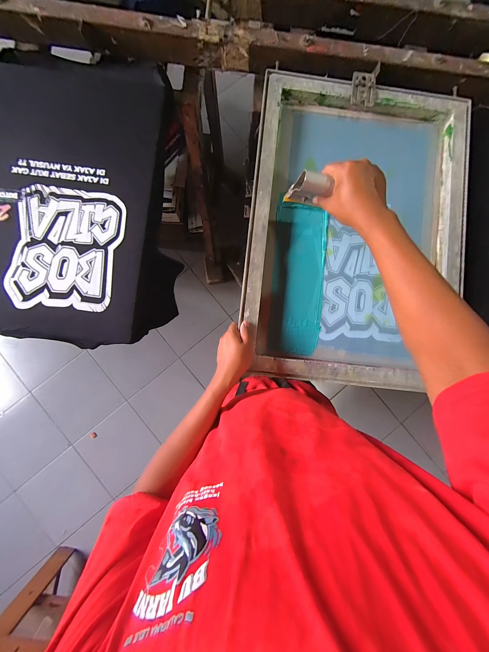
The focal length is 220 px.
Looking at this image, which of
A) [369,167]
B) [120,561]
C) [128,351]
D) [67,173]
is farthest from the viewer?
[128,351]

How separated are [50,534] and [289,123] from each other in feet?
7.115

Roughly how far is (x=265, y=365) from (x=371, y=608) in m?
0.341

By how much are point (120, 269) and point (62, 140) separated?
1.107 feet

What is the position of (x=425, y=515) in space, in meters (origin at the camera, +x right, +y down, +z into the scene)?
(0.141, 0.147, 0.175)

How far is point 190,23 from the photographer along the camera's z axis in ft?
1.577

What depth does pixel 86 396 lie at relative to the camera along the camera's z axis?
145.0 centimetres

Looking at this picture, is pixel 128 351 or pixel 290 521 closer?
pixel 290 521

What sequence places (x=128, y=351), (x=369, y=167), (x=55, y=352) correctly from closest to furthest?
(x=369, y=167), (x=55, y=352), (x=128, y=351)

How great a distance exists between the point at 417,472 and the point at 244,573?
7.65 inches

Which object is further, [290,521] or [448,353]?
[448,353]

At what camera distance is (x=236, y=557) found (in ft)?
0.573

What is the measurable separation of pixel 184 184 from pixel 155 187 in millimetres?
629

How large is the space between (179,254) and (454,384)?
1.343 meters

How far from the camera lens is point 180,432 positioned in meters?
0.377

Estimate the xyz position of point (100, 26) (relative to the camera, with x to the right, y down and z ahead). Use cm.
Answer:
(-30.2, -62.7, 47.0)

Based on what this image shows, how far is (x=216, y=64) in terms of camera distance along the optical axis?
52.9 centimetres

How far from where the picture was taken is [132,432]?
137.5 centimetres

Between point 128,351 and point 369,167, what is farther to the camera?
point 128,351

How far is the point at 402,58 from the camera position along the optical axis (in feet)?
1.651

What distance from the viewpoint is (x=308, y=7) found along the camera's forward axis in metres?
0.512

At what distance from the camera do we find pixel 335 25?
53.5 cm

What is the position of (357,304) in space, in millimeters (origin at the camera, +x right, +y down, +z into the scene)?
(254, -48, 505)
